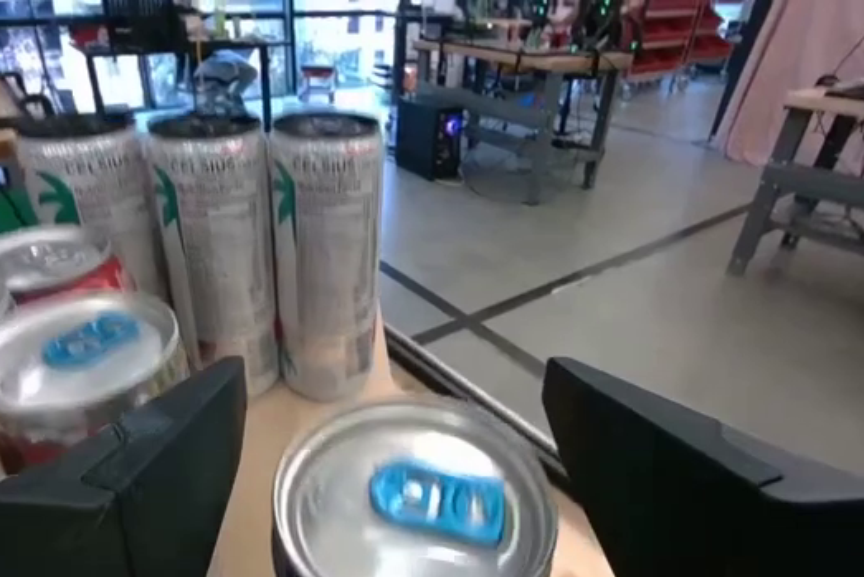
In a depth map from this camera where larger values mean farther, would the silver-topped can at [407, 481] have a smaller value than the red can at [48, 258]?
yes

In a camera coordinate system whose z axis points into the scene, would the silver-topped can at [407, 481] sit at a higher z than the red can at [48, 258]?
no

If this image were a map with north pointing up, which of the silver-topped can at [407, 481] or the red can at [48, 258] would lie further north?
the red can

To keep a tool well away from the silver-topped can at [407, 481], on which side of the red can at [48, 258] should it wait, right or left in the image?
left

